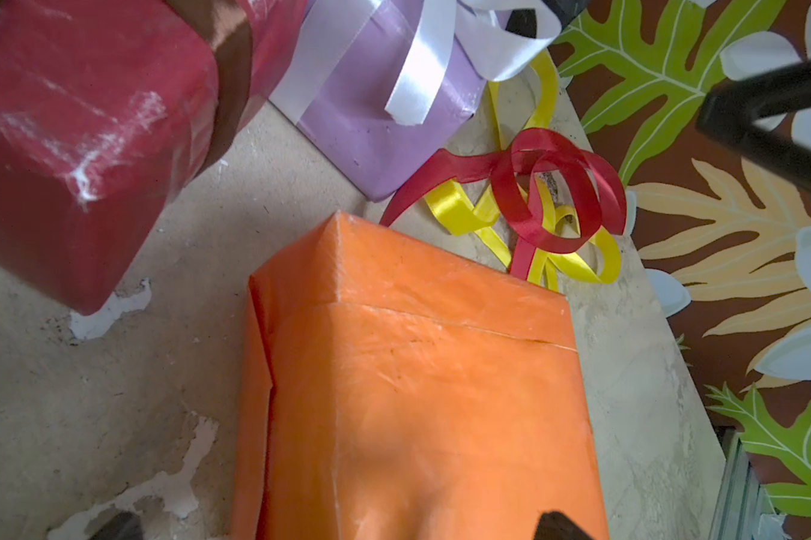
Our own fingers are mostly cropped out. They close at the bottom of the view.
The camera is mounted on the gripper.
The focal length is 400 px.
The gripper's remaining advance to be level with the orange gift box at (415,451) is 0.02m.
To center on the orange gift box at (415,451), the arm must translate right.
